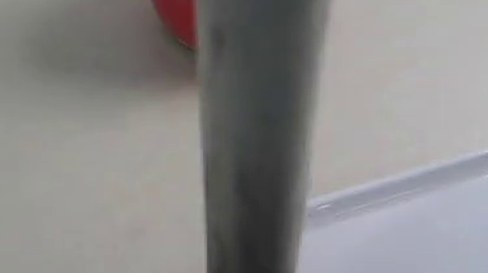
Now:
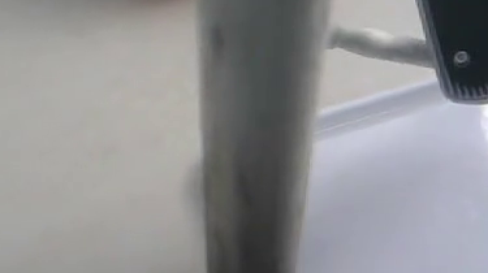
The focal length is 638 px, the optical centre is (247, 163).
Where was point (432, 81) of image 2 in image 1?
[453, 161]
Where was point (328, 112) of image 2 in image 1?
[351, 191]
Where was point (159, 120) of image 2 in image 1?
[185, 201]
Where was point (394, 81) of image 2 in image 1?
[416, 159]
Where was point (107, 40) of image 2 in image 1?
[135, 124]
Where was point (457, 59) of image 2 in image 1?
moved
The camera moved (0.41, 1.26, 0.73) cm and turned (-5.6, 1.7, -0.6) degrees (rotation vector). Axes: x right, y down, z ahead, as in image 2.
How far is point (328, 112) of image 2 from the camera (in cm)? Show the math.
Same point in image 1: (351, 191)
Lens distortion: small
With the camera's turn undone = (351, 191) rotated by (5.6, -1.7, 0.6) degrees = (332, 130)
Shift in y = 130 - 112 = 18 px
Pixels from centre = 130 - 163 = -33 px
Depth = (focal length * move down - pixels from centre * move ahead) / shift = (638 * 1.26 - (-33) * 0.73) / 18 = (803.88 - (-24.09)) / 18 = 827.97 / 18 = 46.0 cm
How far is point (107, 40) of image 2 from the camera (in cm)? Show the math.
Same point in image 1: (135, 124)
Lens distortion: small
With the camera's turn undone = (135, 124) rotated by (5.6, -1.7, 0.6) degrees = (115, 59)
Shift in y = 59 - 40 = 19 px
Pixels from centre = 59 - 163 = -104 px
Depth = (focal length * move down - pixels from centre * move ahead) / shift = (638 * 1.26 - (-104) * 0.73) / 19 = (803.88 - (-75.92)) / 19 = 879.8 / 19 = 46.3 cm
